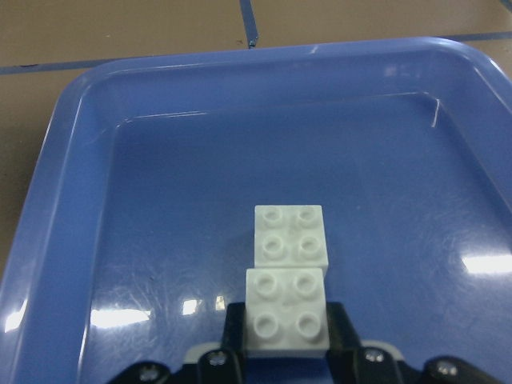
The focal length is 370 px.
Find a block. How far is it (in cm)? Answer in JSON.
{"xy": [285, 298], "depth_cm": 14.4}
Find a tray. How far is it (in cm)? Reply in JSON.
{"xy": [388, 132], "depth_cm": 23.5}
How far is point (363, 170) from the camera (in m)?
0.216
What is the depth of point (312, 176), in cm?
21.4
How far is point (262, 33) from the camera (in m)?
0.315
